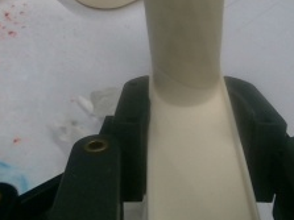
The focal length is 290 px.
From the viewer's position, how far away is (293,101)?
21.7 centimetres

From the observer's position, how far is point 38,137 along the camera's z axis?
0.575ft

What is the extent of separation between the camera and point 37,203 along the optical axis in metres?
0.069

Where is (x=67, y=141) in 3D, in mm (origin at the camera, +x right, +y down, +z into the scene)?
(-47, 19, 176)

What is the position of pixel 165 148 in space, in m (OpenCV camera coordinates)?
(0.006, 0.011, 0.084)

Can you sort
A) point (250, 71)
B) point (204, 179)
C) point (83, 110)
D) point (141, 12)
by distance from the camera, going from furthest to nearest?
point (141, 12), point (250, 71), point (83, 110), point (204, 179)

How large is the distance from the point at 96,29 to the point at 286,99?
164mm

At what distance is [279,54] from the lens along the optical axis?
0.822ft

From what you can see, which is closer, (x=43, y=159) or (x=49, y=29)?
(x=43, y=159)

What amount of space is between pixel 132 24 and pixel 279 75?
134 mm

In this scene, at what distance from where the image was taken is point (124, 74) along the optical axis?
213 millimetres

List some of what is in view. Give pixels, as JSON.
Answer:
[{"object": "cream brush handle", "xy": [183, 33]}]

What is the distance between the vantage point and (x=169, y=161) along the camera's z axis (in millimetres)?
82

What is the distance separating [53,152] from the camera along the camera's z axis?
0.171 meters

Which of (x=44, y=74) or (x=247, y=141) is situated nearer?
(x=247, y=141)

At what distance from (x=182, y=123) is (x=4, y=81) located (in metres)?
0.153

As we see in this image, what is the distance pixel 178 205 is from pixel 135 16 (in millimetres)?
215

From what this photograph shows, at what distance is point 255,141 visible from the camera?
0.078 m
